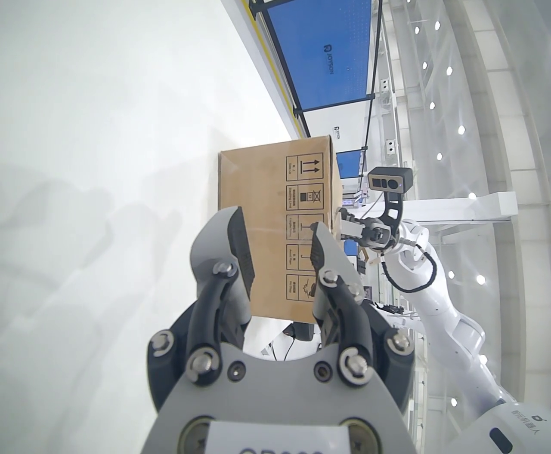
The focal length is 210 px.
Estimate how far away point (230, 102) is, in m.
0.34
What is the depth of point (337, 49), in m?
2.10
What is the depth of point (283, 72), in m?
2.47
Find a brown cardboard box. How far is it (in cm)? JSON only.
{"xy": [286, 186], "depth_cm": 26.6}
